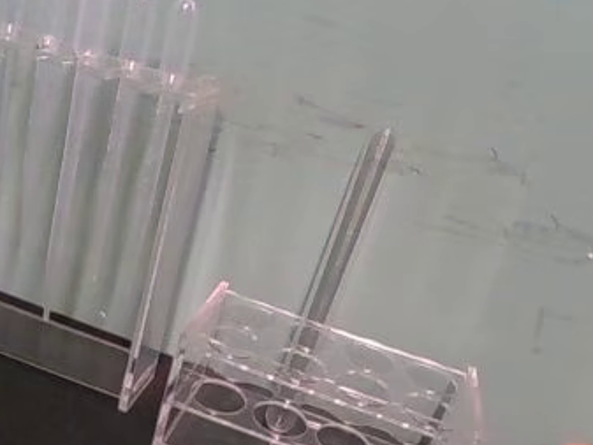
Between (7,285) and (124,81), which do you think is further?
(7,285)

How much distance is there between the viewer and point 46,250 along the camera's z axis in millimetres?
441

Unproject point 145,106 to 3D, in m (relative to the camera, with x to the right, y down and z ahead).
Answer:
(-0.086, -0.066, 0.396)

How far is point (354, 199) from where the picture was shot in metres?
0.396

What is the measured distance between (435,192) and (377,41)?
0.283ft

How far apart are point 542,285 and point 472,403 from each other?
0.079 m

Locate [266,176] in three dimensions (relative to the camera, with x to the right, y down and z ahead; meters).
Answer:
(-0.018, -0.026, 0.403)

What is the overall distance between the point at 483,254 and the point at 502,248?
1.1 centimetres

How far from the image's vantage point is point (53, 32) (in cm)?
35.1

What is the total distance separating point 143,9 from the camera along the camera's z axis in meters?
0.337

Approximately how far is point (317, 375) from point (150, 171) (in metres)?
0.157

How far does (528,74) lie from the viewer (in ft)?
1.179

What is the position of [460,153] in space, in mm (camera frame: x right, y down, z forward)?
(86, -36, 377)

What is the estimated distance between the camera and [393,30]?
36.6cm

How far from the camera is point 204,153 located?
15.58 inches

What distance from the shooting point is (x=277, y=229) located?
0.411 m

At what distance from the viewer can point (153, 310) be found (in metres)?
0.402

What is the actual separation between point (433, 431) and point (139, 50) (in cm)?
27.2

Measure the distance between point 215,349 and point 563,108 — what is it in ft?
0.775
